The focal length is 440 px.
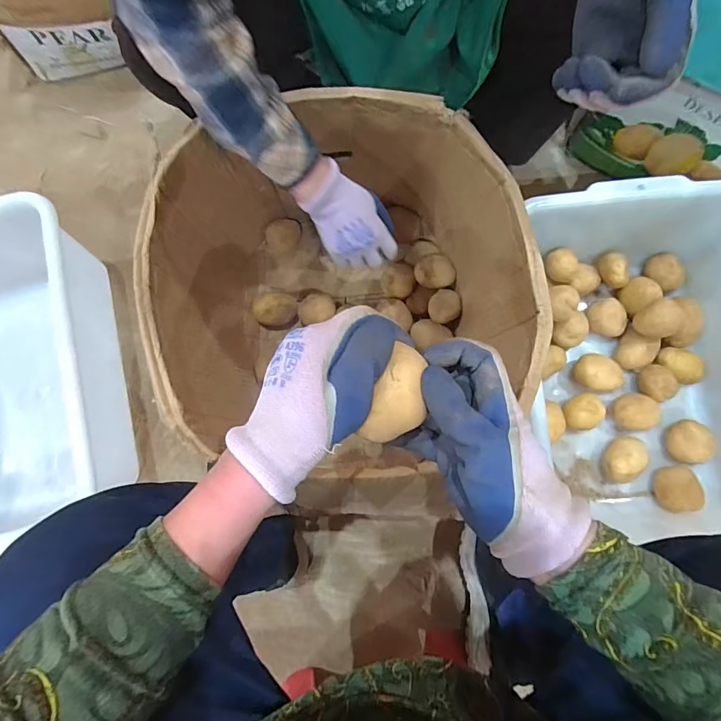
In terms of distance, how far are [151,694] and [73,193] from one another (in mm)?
952

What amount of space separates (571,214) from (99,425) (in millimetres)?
812

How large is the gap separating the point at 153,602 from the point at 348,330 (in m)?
0.18

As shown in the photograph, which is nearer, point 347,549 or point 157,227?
point 157,227

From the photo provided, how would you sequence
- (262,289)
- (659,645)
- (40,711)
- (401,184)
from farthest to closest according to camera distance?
(262,289) → (401,184) → (659,645) → (40,711)

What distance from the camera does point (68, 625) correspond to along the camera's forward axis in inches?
8.80

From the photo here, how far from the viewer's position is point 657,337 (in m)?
0.70

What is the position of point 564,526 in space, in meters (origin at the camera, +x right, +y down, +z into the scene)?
(0.115, 0.094, 0.246)

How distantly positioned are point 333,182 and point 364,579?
61.0 centimetres

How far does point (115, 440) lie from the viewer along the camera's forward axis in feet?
2.24

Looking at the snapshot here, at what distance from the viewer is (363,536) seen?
2.405 feet

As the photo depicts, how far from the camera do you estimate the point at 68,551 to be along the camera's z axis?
330 mm

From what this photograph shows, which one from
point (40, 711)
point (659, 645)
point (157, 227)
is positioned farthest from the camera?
point (157, 227)

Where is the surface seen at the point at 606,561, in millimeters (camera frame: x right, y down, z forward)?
(136, 111, 241)

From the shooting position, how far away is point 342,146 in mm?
615

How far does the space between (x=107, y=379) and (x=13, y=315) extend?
314 millimetres

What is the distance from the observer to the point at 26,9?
716 millimetres

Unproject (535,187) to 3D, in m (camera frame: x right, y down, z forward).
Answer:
(0.330, -0.326, 0.822)

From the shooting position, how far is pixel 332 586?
723 millimetres

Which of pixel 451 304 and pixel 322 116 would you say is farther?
pixel 451 304

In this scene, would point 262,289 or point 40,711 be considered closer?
point 40,711

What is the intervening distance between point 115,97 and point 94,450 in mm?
679

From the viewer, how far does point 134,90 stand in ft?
2.78
